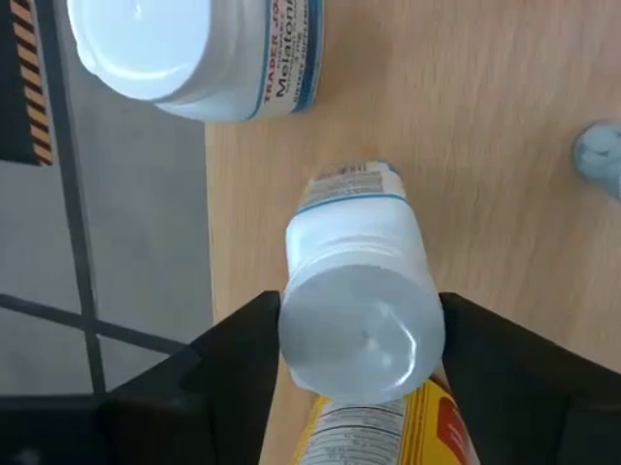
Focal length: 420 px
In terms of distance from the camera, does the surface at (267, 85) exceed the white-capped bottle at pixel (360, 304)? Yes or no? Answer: yes
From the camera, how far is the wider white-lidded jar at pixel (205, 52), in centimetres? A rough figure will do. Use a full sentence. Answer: Relative to the camera, the wider white-lidded jar at pixel (205, 52) sits at a depth of 9 centimetres.
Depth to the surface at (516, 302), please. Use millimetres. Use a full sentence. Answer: The distance from the camera to the surface at (516, 302) is 172 millimetres.
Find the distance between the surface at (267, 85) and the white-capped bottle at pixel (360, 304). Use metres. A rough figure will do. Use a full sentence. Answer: The distance of the surface at (267, 85) from the white-capped bottle at pixel (360, 304) is about 0.07 metres.
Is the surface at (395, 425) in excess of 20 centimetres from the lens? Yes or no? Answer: no
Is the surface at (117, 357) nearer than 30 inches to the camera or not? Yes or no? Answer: no
